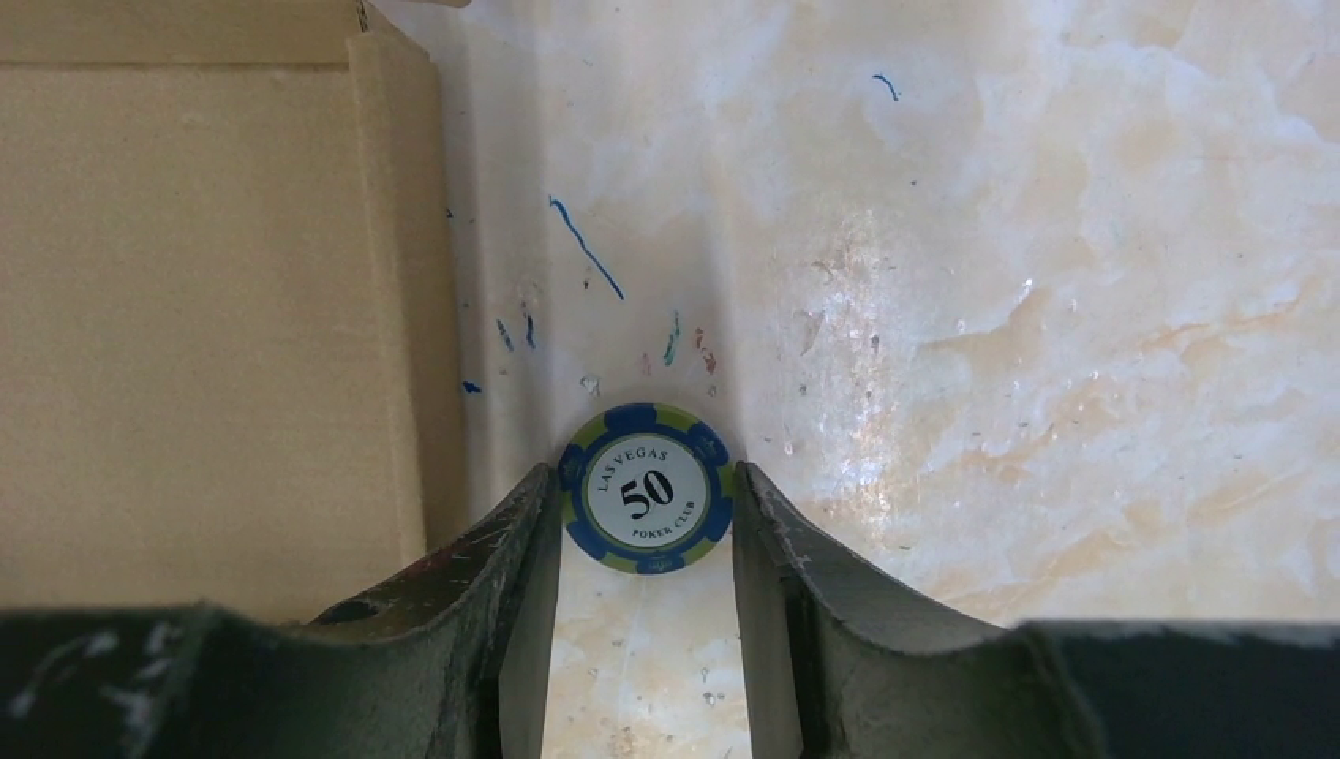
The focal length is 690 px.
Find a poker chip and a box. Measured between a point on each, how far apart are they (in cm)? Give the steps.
Poker chip: at (643, 465), depth: about 14.8 cm
Box: at (234, 467), depth: about 15.0 cm
Difference across the image: about 9.1 cm
Depth difference = 15.0 - 14.8 = 0.2 cm
Straight-line distance = sqrt(difference across the image^2 + depth difference^2) = sqrt(9.1^2 + 0.2^2) = 9.1 cm
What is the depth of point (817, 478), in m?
0.151
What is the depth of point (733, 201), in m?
0.137
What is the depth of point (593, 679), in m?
0.165
